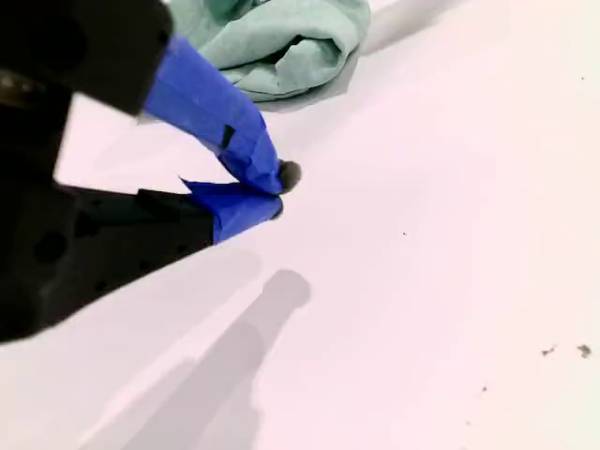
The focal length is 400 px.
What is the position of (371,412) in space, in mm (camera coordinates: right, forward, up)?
(13, 101, -53)

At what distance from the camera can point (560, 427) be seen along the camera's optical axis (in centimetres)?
8.5

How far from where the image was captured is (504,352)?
3.98 inches

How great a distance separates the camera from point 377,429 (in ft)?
0.32

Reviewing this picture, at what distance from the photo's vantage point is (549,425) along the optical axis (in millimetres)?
86

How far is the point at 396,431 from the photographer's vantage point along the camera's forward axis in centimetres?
9.5

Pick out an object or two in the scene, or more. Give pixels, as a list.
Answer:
- t-shirt (272, 42)

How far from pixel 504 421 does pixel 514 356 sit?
0.055 feet

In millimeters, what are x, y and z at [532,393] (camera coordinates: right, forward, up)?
(47, 92, -43)

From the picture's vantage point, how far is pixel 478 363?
0.332 ft

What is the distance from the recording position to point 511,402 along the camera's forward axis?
92mm

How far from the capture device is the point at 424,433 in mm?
93
